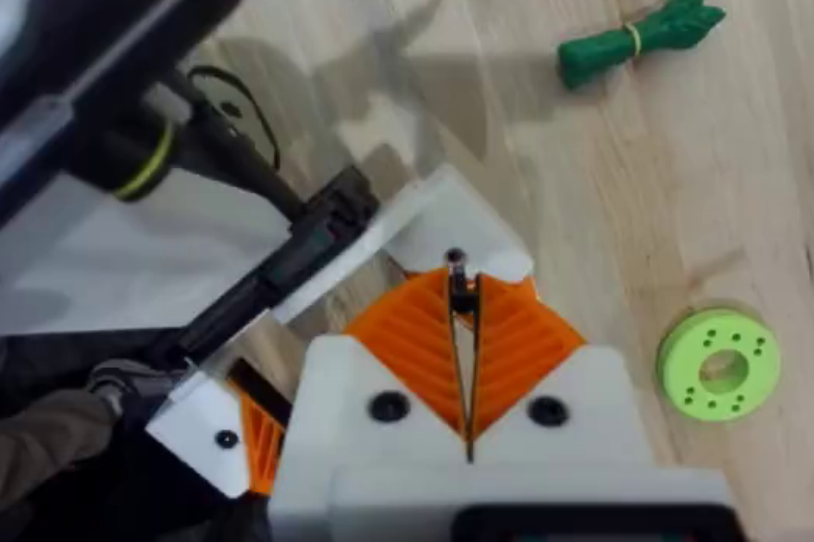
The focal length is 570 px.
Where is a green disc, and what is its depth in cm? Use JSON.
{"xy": [719, 352], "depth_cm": 44.2}
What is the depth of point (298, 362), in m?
0.432
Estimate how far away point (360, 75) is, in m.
0.375
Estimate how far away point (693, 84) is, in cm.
38.3
